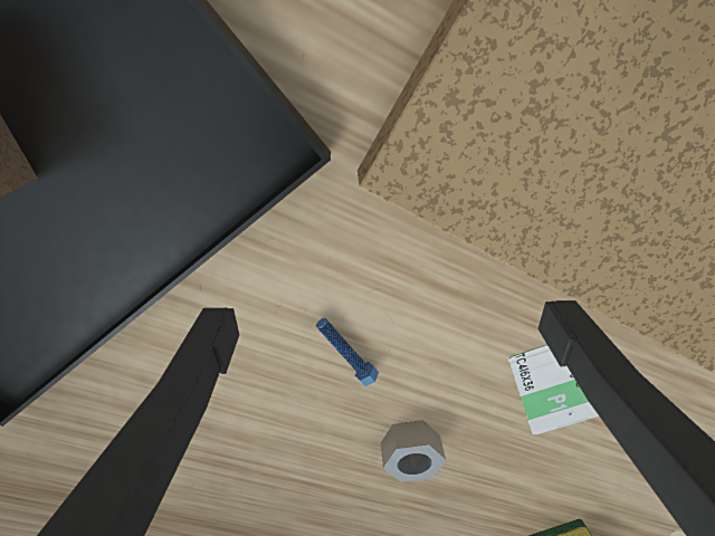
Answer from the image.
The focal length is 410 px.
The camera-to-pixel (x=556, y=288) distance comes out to 21 cm.
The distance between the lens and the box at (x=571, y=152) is 17 cm.
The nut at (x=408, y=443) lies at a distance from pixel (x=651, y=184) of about 21 cm.
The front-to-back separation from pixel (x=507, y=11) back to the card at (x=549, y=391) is 14 cm.
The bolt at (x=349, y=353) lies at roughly 24 cm from the camera.
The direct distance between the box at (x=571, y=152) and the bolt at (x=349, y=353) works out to 16 cm.
